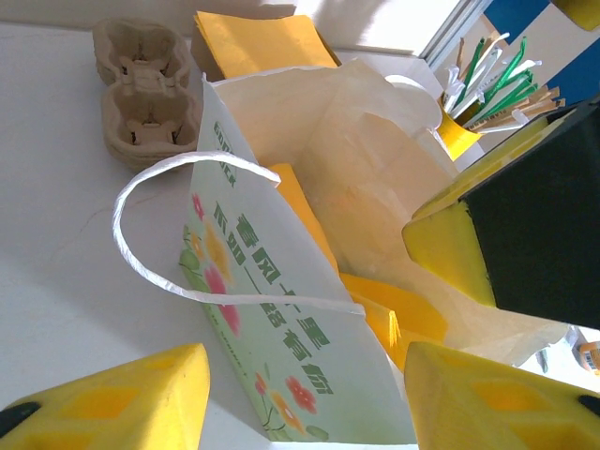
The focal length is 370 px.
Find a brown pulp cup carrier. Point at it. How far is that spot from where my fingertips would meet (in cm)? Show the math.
Where the fingertips would meet: at (306, 361), depth ~ 9.4 cm
Brown pulp cup carrier: at (151, 114), depth ~ 44.0 cm
Forward = object depth - fingertip depth = 44.0 - 9.4 = 34.6 cm
Right of the fingertips ~ -18.1 cm
Down from the fingertips ~ -16.7 cm
Straight-line distance = sqrt(forward**2 + right**2 + down**2) = sqrt(34.6**2 + (-18.1)**2 + (-16.7)**2) = 42.5 cm
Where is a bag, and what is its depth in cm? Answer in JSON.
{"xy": [317, 375], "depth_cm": 21.3}
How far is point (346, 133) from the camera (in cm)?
28.6
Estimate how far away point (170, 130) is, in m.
0.45
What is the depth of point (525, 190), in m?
0.10
